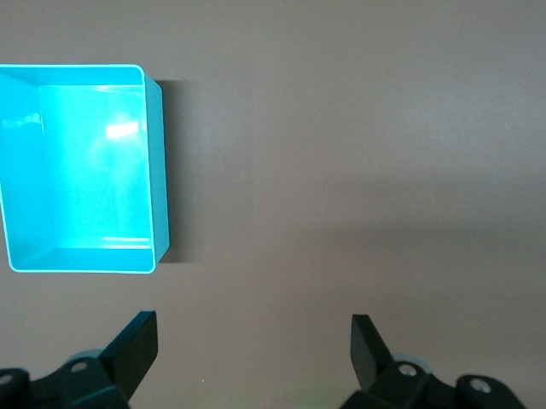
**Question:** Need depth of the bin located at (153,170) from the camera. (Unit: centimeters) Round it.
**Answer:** 54 cm

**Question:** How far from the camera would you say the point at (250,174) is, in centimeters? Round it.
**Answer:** 60 cm

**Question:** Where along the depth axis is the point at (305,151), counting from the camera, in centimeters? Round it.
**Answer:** 59 cm

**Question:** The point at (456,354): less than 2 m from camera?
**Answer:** yes

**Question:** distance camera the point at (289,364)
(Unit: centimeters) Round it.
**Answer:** 67 cm

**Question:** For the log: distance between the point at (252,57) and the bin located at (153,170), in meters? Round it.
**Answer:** 0.26 m

